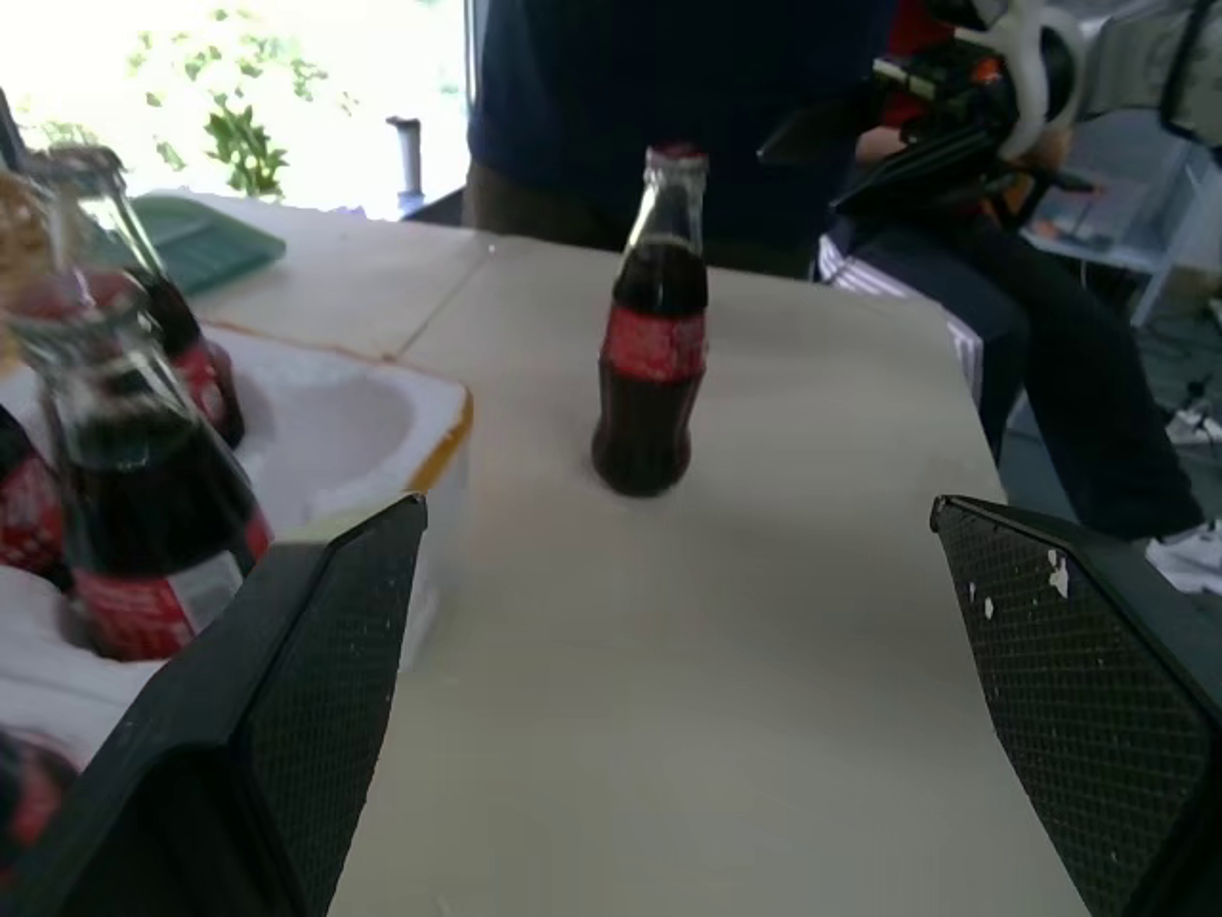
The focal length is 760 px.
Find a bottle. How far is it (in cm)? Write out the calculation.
Pixel: (652, 363)
Opposite edges: (640, 496), (671, 148)
Size in the image = sqrt((671 - 640)**2 + (496 - 148)**2) = 349 px
True size ~ 17.2 cm
Distance = focal length * true size / size in the image = 760 * 17.2 / 349 = 37.5 cm
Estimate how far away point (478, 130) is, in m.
0.785
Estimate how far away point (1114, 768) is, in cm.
6.7
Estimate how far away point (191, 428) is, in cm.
19.8
